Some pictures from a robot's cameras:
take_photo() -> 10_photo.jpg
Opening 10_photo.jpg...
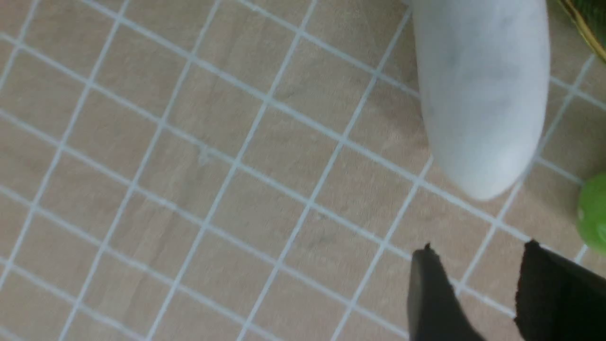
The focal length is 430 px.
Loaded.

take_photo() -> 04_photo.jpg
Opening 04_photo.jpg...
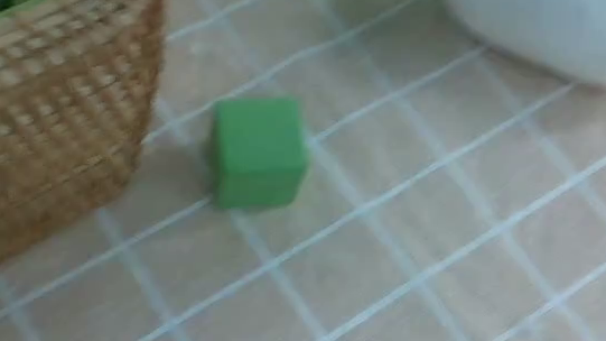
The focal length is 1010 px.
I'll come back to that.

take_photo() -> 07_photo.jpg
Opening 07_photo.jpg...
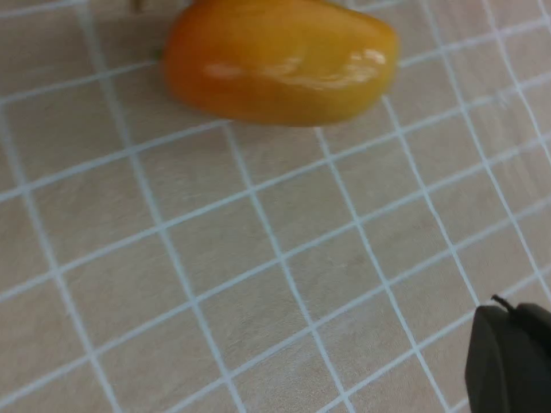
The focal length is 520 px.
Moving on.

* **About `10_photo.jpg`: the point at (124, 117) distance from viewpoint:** 0.246 m
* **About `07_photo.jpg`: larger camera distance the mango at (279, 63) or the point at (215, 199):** the point at (215, 199)
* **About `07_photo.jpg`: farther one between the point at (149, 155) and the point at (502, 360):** the point at (149, 155)
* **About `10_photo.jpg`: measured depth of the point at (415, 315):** 0.083 m
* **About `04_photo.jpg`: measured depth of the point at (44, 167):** 0.362 m
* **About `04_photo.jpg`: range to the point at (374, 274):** 0.439 m
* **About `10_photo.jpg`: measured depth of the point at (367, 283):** 0.245 m
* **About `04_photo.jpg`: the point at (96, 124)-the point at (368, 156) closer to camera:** the point at (96, 124)
